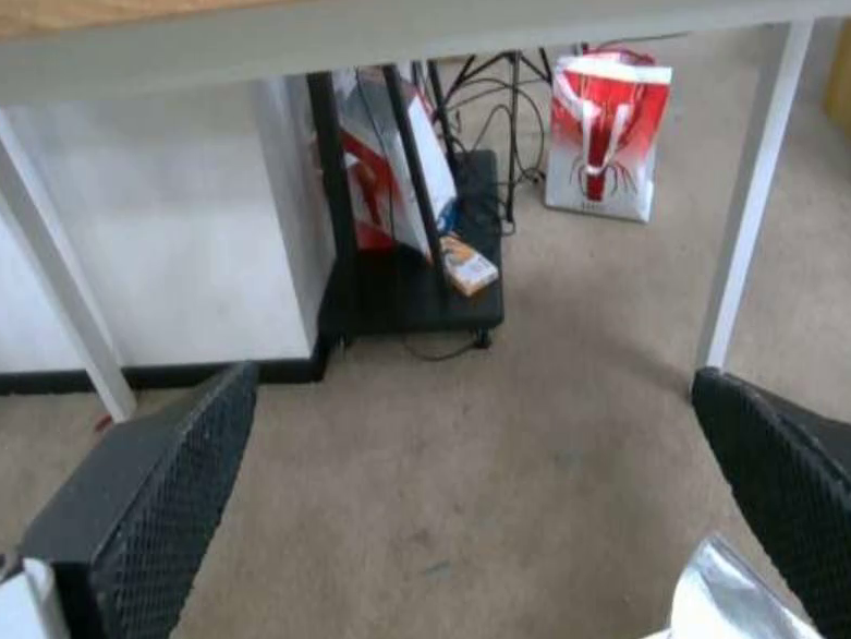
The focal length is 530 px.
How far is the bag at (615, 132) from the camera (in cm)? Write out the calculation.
Actual size ≈ 26.4 cm
Edges: (551, 123), (655, 139)
Size in the image = sqrt((655 - 551)^2 + (139 - 123)^2) = 105 px
Depth = focal length * actual size / size in the image = 530 * 26.4 / 105 = 133.3 cm
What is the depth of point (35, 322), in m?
1.15
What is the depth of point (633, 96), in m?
1.31
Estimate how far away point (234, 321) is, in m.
1.11
